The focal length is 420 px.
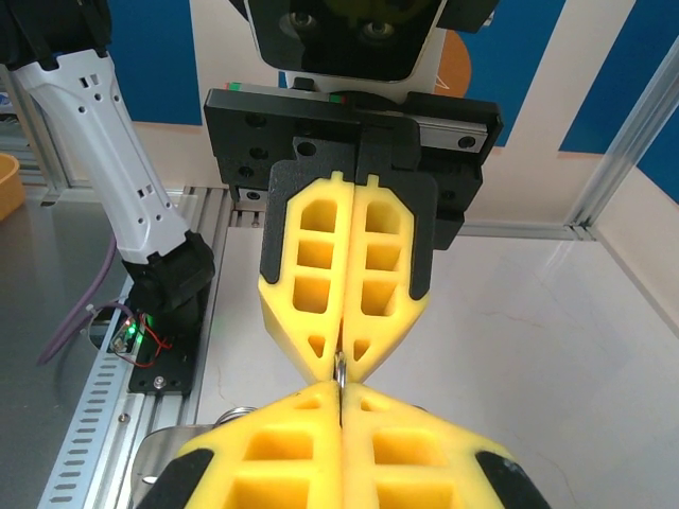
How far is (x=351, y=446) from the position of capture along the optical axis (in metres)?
0.065

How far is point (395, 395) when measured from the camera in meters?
0.513

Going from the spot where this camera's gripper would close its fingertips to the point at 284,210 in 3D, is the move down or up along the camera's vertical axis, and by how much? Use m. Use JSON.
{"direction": "up", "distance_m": 0.047}

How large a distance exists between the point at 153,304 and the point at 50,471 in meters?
0.185

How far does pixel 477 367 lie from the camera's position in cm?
55.6

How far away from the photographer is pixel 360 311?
0.119 meters

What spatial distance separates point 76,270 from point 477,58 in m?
0.679

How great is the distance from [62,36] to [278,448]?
15.06 inches

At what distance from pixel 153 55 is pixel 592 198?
849 mm

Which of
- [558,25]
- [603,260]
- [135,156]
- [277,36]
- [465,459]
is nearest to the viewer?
[465,459]

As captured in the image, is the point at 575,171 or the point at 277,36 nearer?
the point at 277,36

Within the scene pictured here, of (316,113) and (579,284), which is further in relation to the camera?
(579,284)

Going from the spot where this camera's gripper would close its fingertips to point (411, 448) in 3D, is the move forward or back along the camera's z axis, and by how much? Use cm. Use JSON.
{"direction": "back", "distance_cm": 2.2}

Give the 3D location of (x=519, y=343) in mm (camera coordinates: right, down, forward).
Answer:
(261, 127, 595)

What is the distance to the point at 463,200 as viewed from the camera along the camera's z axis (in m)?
0.164

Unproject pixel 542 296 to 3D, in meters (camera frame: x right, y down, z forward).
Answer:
(0.332, 0.068, 0.672)

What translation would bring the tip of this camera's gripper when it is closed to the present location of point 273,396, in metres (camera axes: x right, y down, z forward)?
(-0.077, 0.134, 0.399)

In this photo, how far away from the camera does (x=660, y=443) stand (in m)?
0.506

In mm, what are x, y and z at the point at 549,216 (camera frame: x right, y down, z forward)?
(460, -82, 901)

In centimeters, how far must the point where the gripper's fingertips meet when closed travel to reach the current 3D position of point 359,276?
3.9

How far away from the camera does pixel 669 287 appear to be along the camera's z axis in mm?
699

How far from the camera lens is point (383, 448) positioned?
72 mm

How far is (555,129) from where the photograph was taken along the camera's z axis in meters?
0.748

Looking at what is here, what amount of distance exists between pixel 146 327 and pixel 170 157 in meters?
0.350

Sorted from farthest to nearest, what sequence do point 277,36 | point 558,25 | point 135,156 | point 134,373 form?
point 558,25 > point 134,373 > point 135,156 > point 277,36

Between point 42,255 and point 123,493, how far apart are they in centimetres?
38.2

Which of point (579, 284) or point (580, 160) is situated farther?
point (580, 160)
